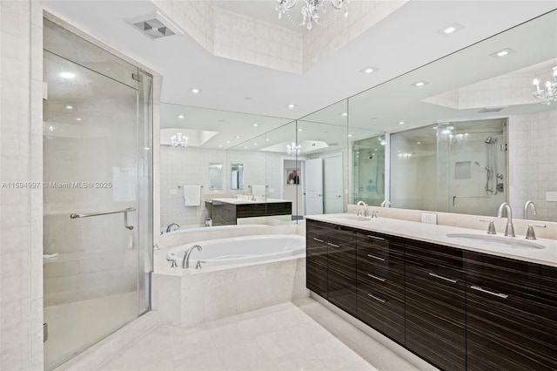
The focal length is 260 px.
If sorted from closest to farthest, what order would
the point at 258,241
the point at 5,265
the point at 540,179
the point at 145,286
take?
the point at 5,265 < the point at 540,179 < the point at 145,286 < the point at 258,241

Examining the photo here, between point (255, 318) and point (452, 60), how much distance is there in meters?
2.85

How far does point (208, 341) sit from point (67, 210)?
1506 millimetres

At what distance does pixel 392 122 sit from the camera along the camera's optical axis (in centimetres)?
278

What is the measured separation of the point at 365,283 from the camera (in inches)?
82.1

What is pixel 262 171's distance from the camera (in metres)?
4.65

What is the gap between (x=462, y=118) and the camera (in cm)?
208

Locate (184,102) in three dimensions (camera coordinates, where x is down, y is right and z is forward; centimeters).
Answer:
(-107, -120, 329)

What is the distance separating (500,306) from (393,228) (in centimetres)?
81

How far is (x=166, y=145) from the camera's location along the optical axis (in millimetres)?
3562

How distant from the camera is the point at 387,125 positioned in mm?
2830

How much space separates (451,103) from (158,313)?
10.5ft

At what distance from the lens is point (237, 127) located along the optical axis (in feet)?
14.0

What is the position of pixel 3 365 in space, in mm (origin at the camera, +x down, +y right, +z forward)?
(945, -1449, 1346)

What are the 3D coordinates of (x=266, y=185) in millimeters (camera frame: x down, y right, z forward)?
(-8, -212, 4613)

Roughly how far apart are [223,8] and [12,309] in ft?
8.02

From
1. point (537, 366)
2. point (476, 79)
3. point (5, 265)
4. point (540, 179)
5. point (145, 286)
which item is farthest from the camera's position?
point (145, 286)

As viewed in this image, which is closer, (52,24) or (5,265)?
(5,265)

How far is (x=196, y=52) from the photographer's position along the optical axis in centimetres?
204

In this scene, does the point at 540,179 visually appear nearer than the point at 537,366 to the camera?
No

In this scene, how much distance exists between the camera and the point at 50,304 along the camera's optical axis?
1.73 m

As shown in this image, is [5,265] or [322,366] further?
[322,366]

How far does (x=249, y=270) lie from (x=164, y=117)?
2260 millimetres
